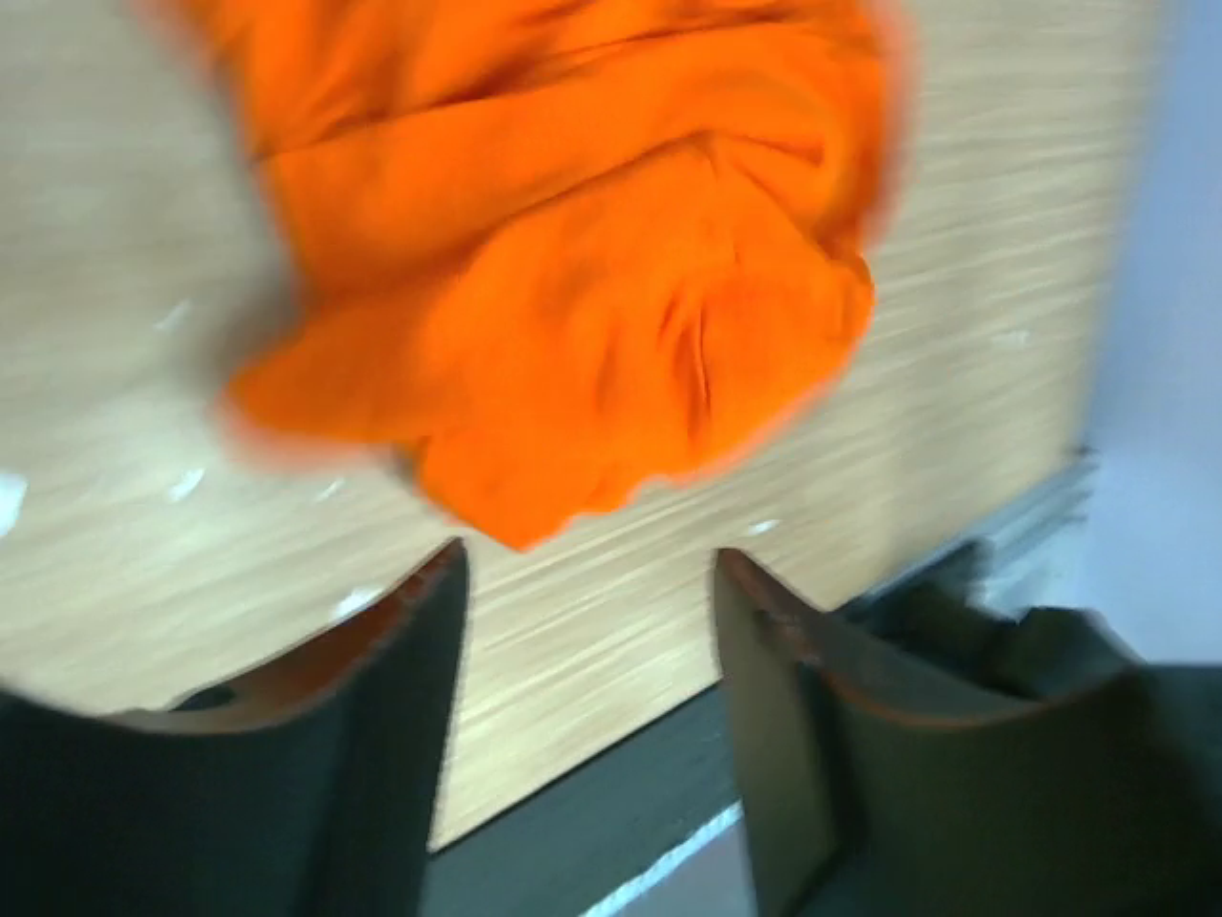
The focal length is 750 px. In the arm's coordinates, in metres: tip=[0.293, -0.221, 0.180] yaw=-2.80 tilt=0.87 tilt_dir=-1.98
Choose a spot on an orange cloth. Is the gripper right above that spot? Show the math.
Orange cloth: at (575, 220)
Going straight down, the gripper lands at: (362, 439)
Gap right in the image: about 0.066 m
Gap up in the image: about 0.067 m
Image right, in the arm's axes = (cos(yaw), sin(yaw)) = (cos(-2.80), sin(-2.80)) = (-0.942, -0.335)
Image up, in the arm's axes = (-sin(yaw), cos(yaw)) = (0.335, -0.942)
Move = gap right * image right + gap up * image up = 0.066 * (-0.942, -0.335) + 0.067 * (0.335, -0.942) = (-0.040, -0.085) m
New position = tip + move = (0.293, -0.221) + (-0.040, -0.085) = (0.253, -0.306) m
Distance to move = sqrt((-0.040)^2 + (-0.085)^2) = 0.094 m
Lined up (within 0.02 m)? 0.094 >= 0.02, so no
